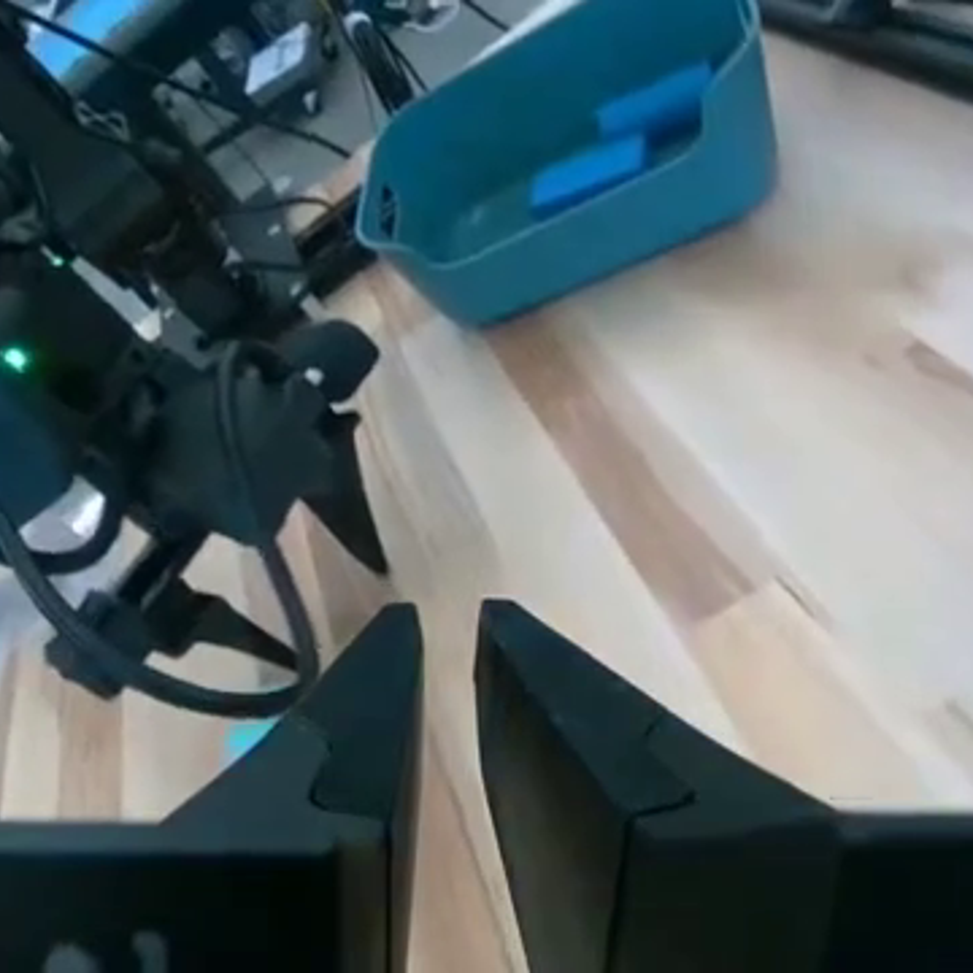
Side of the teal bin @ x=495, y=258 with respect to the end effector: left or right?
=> right
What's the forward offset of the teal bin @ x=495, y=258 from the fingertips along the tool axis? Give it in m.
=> 0.348 m
